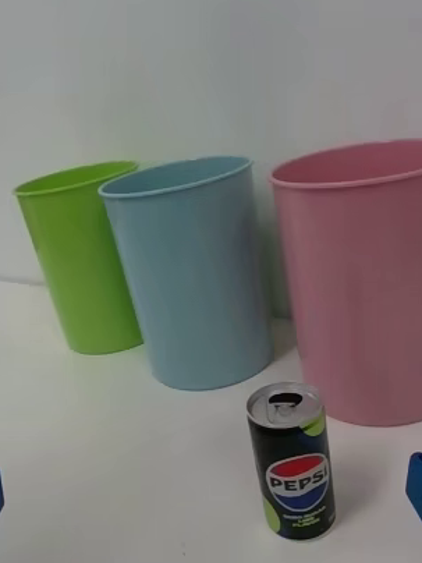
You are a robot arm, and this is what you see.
Relative to the camera, the light blue bin @ <190, 269> sits at a depth of 21.3 inches.
The range from the camera to the lime green bin @ <85, 254> is 26.1 inches.
Of the small black aluminum can @ <290, 461> and the pink bin @ <376, 278>, the shallower in depth is the small black aluminum can.
In camera coordinates, the surface at <249, 375> has a depth of 23.6 inches.
